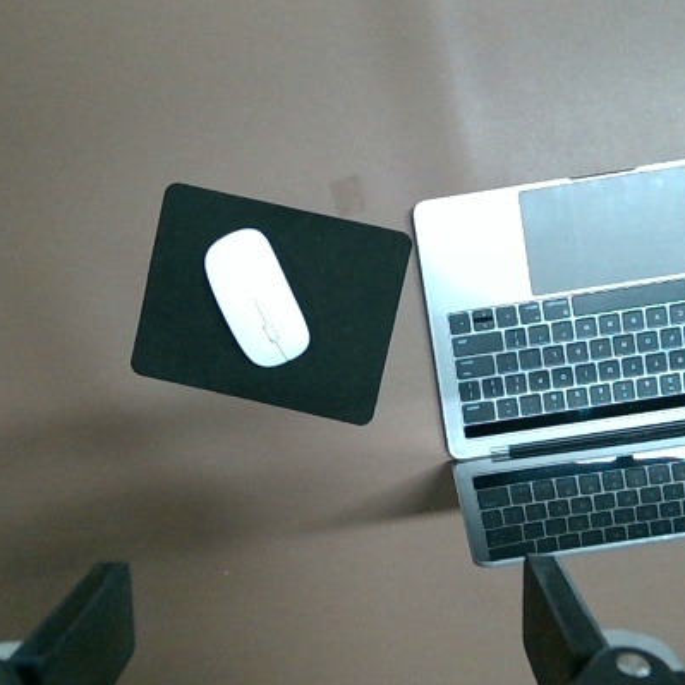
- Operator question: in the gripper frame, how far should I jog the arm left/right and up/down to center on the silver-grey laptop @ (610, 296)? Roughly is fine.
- 20cm right; 5cm up
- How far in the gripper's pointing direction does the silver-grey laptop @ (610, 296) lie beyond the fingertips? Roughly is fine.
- 37cm
